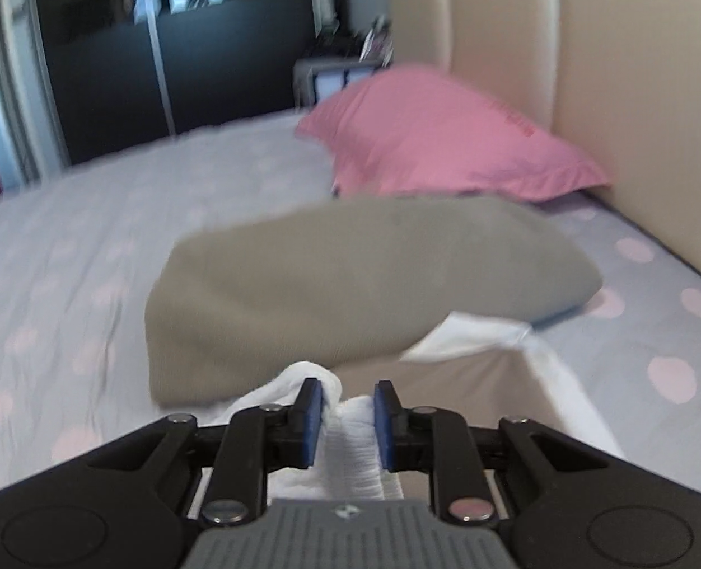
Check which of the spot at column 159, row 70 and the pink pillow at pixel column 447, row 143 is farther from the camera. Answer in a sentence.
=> From the camera's viewpoint, the farther of the spot at column 159, row 70 and the pink pillow at pixel column 447, row 143 is the spot at column 159, row 70.
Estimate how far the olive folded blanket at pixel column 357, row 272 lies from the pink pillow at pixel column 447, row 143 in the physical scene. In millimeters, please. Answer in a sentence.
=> The Euclidean distance from the pink pillow at pixel column 447, row 143 to the olive folded blanket at pixel column 357, row 272 measures 348 mm.
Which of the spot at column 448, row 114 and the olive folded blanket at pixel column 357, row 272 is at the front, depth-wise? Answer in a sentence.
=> Weighing the spot at column 448, row 114 against the olive folded blanket at pixel column 357, row 272 for camera distance, the nearer is the olive folded blanket at pixel column 357, row 272.
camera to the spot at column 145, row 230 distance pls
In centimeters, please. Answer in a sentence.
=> The spot at column 145, row 230 is at a depth of 75.5 cm.
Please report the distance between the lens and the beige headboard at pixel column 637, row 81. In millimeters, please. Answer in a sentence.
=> Looking through the camera, the beige headboard at pixel column 637, row 81 is about 518 mm away.
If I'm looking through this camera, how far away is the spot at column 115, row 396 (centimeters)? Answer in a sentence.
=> In camera coordinates, the spot at column 115, row 396 has a depth of 41.6 cm.
